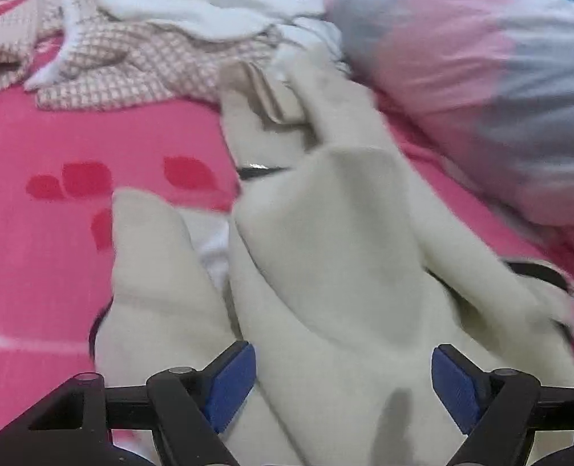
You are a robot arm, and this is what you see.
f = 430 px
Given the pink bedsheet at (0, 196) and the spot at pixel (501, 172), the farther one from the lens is the spot at pixel (501, 172).
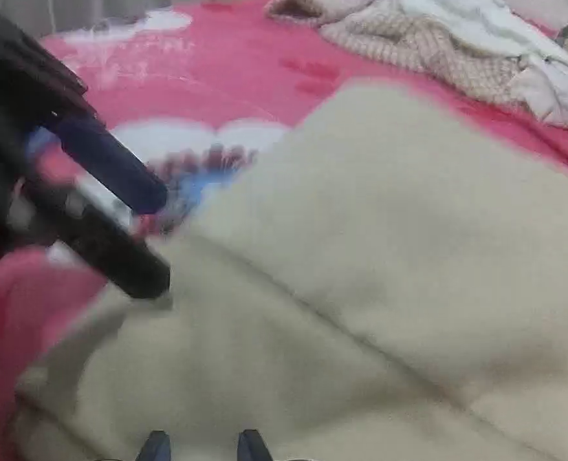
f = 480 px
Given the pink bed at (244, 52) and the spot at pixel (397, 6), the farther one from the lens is the spot at pixel (397, 6).
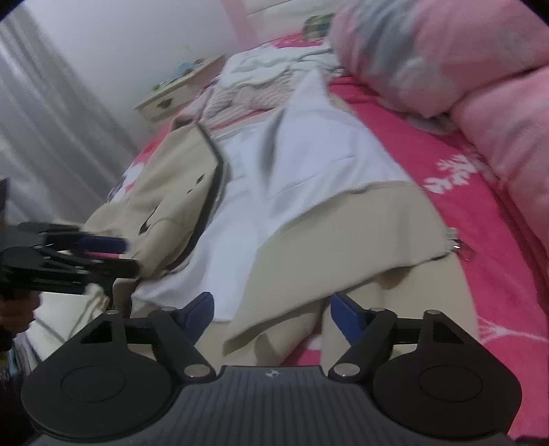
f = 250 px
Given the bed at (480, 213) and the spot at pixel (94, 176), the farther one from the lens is the spot at pixel (94, 176).
